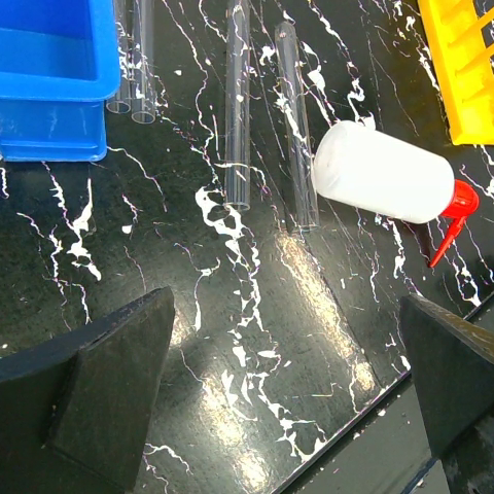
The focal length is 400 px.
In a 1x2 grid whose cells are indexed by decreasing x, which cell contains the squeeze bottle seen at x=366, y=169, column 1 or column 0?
column 0
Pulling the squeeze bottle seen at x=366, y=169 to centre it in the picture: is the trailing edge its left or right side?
right
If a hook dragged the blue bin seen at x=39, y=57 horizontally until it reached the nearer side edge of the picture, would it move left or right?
left
